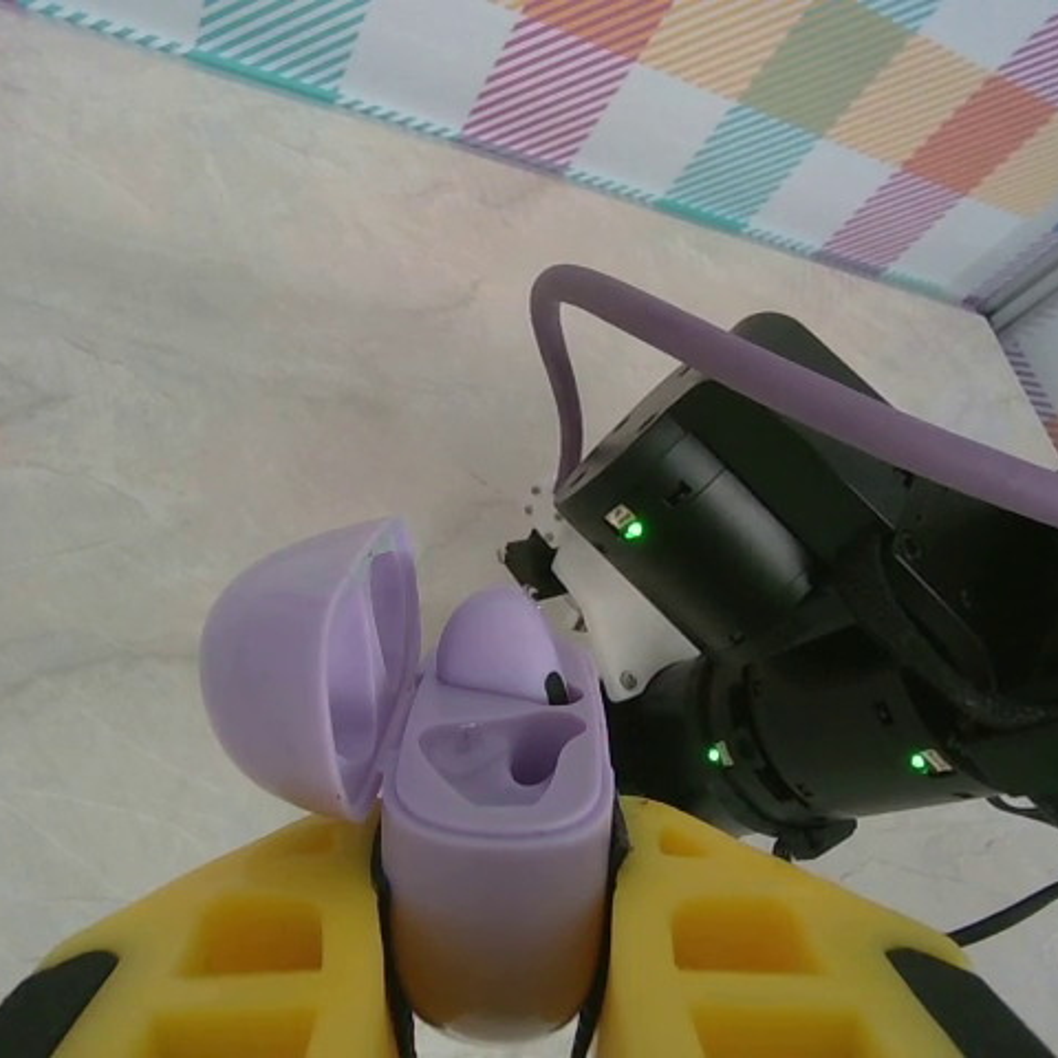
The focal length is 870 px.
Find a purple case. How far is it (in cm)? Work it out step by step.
Pixel: (492, 776)
Opposite edges: (293, 547), (596, 962)
Apparent size = √((596 − 293)² + (962 − 547)²) = 514 px
Real size ≈ 4.7 cm
Depth = focal length × real size ÷ apparent size = 870 × 4.7 ÷ 514 = 8.0 cm
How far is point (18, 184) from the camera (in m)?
0.394
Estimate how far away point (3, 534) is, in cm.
31.6
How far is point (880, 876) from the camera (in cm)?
42.8
